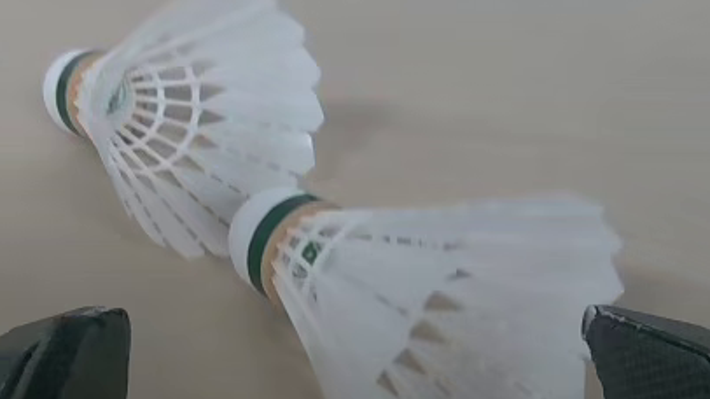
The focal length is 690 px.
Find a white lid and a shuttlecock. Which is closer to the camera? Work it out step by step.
White lid: pixel (247, 217), depth ≈ 14.8 cm
Shuttlecock: pixel (434, 319), depth ≈ 11.9 cm
Comparison: 11.9 < 14.8
Closer: shuttlecock
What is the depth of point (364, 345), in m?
0.121
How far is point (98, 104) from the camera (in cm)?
17.5
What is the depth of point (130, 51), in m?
0.172
